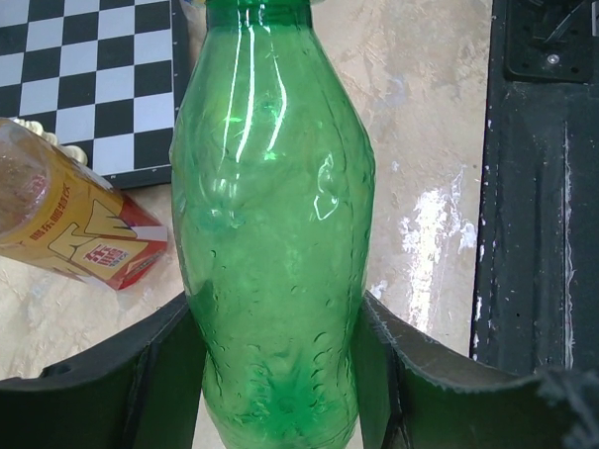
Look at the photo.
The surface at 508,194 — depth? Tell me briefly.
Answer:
The surface at 508,194 appears at a camera distance of 31 cm.
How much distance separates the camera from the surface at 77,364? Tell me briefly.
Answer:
From the viewpoint of this photo, the surface at 77,364 is 8 cm away.
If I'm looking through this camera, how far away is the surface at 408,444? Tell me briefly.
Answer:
Relative to the camera, the surface at 408,444 sits at a depth of 7 cm.
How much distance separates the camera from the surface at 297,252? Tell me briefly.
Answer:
The range from the camera to the surface at 297,252 is 9 cm.
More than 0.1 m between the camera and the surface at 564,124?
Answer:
yep
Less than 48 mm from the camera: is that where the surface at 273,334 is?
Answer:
nope
